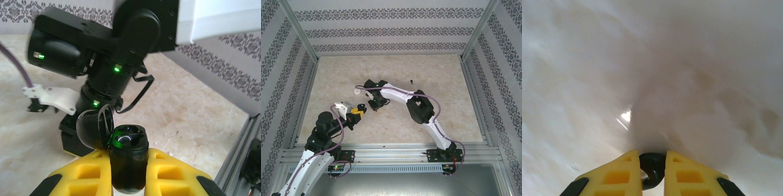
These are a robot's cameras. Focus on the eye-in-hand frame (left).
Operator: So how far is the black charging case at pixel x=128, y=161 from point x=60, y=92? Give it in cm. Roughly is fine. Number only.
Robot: 22
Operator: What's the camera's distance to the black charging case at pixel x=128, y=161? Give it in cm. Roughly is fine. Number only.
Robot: 7
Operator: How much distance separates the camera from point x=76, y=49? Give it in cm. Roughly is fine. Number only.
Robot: 18
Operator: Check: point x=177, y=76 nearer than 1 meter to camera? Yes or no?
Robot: yes
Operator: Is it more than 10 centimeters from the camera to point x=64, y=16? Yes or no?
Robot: yes
